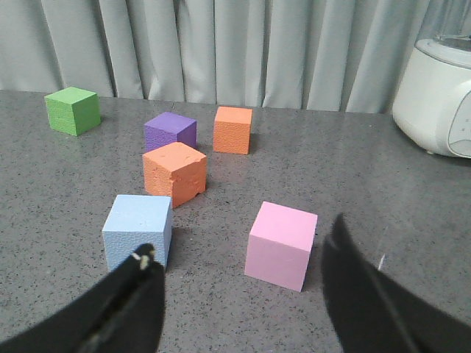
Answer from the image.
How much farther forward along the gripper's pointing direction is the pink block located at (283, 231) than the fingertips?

0.226 metres

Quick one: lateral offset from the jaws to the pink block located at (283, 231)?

right: 0.047 metres

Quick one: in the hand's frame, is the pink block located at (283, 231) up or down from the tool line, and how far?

down: 0.119 metres

